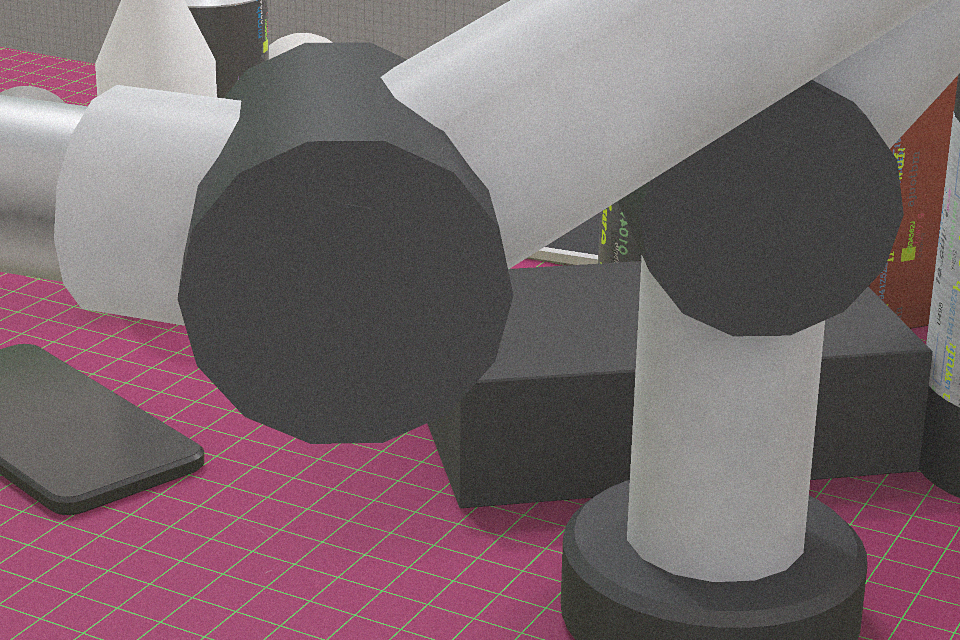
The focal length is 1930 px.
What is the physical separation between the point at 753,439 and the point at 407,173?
223 mm

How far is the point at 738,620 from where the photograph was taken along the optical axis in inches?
25.77

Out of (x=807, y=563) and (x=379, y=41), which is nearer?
(x=807, y=563)

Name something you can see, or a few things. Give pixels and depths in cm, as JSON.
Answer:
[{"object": "phone", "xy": [80, 436], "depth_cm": 82.7}]

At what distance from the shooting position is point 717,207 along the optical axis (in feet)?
1.98

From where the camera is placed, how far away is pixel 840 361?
797mm

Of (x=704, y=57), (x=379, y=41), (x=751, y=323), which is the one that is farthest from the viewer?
(x=379, y=41)

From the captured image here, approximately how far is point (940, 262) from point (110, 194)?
1.326ft

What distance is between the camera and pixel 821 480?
0.82 meters

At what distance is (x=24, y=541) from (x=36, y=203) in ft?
0.89

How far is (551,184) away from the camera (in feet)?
1.70

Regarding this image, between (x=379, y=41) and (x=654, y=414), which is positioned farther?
(x=379, y=41)

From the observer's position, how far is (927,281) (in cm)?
96.0

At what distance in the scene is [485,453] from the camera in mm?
782

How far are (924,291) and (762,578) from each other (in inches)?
12.92

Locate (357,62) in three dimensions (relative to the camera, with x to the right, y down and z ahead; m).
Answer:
(-0.034, -0.071, 0.534)

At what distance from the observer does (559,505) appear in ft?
2.61

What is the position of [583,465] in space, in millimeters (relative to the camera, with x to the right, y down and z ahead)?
(42, 60, 793)
